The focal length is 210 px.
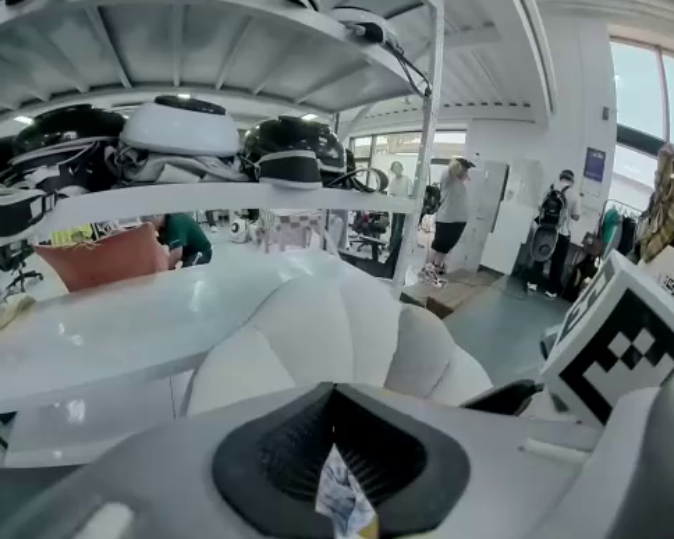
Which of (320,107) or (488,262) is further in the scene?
(488,262)

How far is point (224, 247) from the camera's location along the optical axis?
9.497 ft

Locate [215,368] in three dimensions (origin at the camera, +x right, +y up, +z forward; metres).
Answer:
(-0.196, -0.157, 0.286)

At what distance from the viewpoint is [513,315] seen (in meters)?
1.489

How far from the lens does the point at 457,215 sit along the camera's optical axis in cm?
239.0

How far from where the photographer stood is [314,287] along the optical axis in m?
0.513

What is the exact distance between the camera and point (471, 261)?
295.8cm

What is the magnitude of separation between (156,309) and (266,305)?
0.457 m

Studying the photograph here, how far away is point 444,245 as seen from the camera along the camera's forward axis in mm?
2569

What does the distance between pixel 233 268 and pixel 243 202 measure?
1.996 feet

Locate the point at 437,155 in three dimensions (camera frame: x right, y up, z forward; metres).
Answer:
(1.870, 2.138, 3.484)

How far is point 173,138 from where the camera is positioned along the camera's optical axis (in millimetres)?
302

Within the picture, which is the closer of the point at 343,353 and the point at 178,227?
the point at 343,353

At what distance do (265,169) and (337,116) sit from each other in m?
0.807

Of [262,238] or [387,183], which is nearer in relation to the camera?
[387,183]

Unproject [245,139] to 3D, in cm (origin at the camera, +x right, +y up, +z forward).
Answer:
(-29.9, 43.6, 61.1)

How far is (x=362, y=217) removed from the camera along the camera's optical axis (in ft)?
11.701

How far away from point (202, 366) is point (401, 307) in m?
0.589

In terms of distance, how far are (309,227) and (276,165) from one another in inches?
59.46

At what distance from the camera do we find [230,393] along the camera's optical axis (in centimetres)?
27.7

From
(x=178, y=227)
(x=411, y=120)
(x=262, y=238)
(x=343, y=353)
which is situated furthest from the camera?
(x=411, y=120)

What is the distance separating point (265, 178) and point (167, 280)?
0.686 meters

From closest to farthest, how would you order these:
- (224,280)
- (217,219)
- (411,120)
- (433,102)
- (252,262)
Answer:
(433,102) → (224,280) → (252,262) → (411,120) → (217,219)
